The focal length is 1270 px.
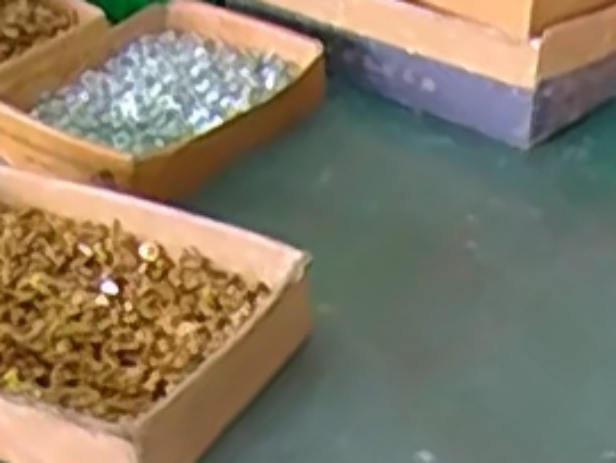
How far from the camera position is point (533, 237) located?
670 mm

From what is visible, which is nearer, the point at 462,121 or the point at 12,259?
the point at 12,259

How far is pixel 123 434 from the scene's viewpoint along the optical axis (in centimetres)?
48.5

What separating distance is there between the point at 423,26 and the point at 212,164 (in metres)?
0.157

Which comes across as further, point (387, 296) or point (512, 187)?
point (512, 187)

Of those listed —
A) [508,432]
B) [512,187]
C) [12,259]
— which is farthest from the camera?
[512,187]

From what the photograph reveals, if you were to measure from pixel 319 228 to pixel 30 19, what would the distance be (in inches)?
10.59

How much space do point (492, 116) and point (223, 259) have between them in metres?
0.227

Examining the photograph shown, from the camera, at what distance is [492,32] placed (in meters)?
0.732

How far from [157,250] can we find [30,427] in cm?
14.3

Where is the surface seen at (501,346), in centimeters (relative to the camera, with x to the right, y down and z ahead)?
(9.0, 5.4, 59.7)

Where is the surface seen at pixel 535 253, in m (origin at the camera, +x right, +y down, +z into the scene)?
(0.116, 0.011, 0.658)

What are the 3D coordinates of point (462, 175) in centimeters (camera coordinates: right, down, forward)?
(8.7, -3.1, 72.5)

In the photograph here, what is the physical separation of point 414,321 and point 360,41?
0.245m

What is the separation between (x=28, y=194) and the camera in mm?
644

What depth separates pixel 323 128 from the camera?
773mm

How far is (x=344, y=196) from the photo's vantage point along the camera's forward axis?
27.85 inches

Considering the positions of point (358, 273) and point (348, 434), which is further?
point (358, 273)

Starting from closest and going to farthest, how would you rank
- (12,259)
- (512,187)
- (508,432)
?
1. (508,432)
2. (12,259)
3. (512,187)

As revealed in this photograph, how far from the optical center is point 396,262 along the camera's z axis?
652mm

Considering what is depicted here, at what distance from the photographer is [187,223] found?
2.024 feet

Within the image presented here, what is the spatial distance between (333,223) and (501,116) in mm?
137

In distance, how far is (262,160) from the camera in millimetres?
741
